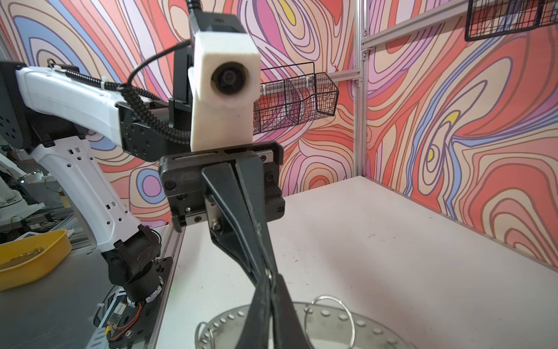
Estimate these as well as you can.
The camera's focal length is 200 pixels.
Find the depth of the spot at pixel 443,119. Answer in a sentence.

The range from the camera to the spot at pixel 443,119 is 51.4 cm.

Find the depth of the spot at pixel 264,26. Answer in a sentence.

The range from the camera to the spot at pixel 264,26 is 62.4 cm.

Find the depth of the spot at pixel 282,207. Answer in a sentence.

The range from the camera to the spot at pixel 282,207 is 19.1 cm.

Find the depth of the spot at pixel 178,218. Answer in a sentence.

The range from the camera to the spot at pixel 178,218 is 16.6 cm.

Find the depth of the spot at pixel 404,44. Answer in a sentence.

The range from the camera to the spot at pixel 404,44 is 57.3 cm.

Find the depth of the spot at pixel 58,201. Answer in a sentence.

The range from the camera to the spot at pixel 58,201 is 95.0 cm.

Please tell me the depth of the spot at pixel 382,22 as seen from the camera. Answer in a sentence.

Looking through the camera, the spot at pixel 382,22 is about 61.9 cm away.

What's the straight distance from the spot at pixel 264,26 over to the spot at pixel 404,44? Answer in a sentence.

Going straight from the spot at pixel 264,26 to the spot at pixel 404,44 covers 42.3 cm.

